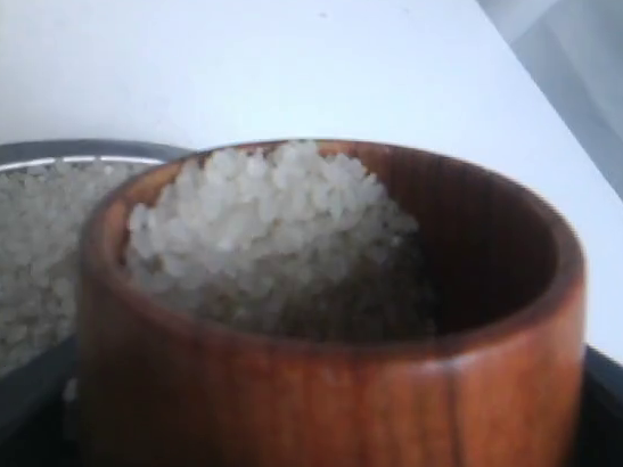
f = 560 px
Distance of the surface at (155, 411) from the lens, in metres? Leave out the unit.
0.065
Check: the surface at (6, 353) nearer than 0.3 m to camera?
Yes
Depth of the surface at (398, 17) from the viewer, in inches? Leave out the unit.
14.3
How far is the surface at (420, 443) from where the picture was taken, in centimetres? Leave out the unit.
6.1
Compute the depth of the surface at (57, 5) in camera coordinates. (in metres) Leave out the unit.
0.235
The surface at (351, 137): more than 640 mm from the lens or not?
No
